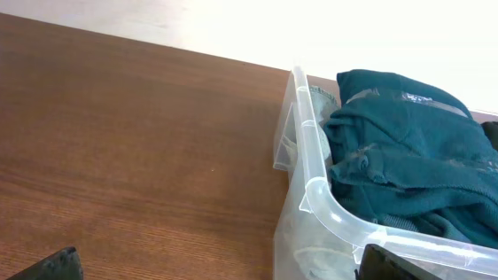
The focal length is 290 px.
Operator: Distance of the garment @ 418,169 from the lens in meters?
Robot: 0.20 meters
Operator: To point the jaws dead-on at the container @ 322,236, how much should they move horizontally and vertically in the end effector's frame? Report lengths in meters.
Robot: right 0.05 meters, down 0.03 meters
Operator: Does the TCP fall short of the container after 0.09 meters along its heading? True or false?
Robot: false
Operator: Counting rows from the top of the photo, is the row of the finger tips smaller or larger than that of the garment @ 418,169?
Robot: larger
